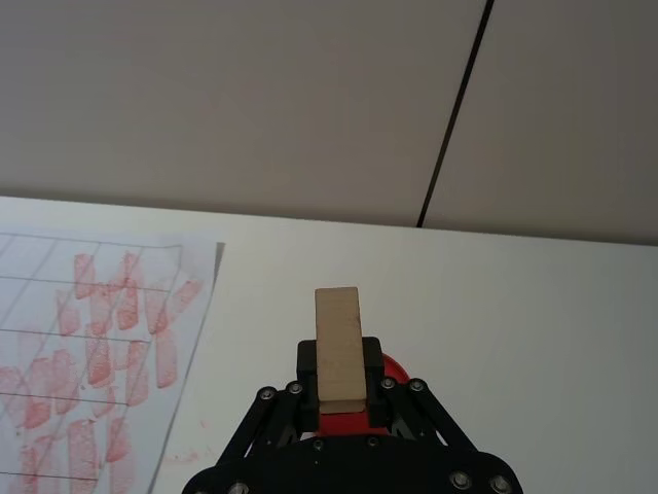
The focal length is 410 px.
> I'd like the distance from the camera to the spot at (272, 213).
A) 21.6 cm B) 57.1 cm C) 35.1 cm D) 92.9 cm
C)
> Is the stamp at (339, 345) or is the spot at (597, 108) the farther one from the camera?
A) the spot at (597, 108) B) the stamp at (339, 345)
A)
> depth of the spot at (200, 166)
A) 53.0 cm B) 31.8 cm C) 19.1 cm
B)
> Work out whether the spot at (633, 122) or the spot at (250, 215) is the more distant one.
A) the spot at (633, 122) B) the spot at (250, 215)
B)
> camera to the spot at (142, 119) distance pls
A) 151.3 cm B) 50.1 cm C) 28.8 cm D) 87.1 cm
C)
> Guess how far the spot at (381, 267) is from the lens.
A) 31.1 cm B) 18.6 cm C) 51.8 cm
A)
